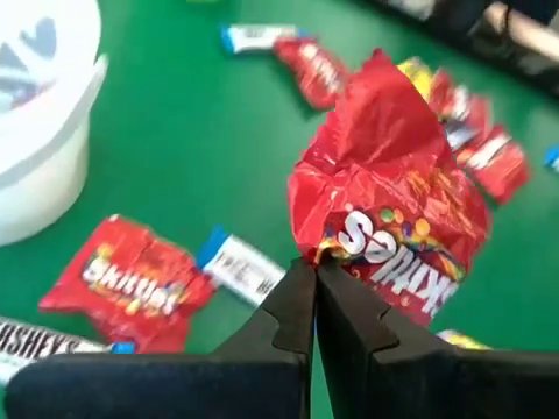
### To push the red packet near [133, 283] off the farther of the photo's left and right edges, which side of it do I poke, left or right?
left

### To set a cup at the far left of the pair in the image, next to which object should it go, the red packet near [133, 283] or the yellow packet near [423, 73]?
the red packet

